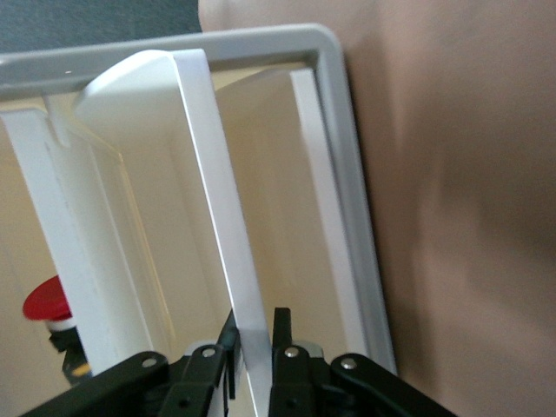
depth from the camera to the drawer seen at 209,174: 12.2 centimeters
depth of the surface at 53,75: 13.6 centimeters
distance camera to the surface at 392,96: 15.7 centimeters
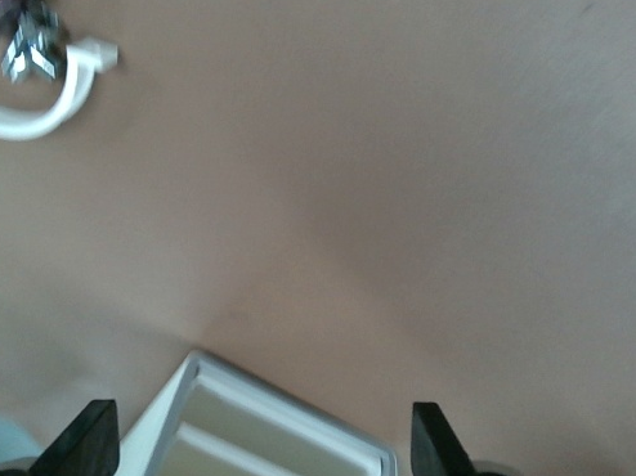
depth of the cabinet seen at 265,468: 51.0 centimeters
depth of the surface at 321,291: 46.6 centimeters
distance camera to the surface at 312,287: 46.5 centimeters
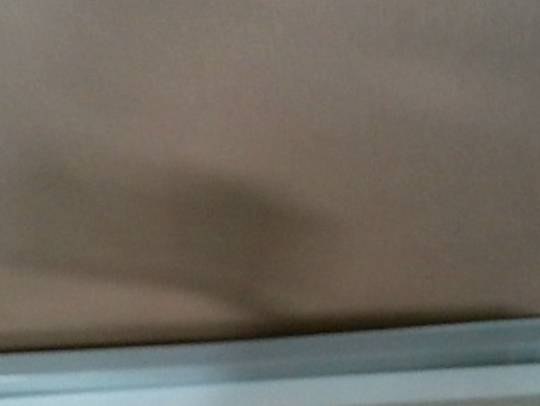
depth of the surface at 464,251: 20.6 centimeters
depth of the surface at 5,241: 20.0 centimeters
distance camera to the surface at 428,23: 16.6 centimeters
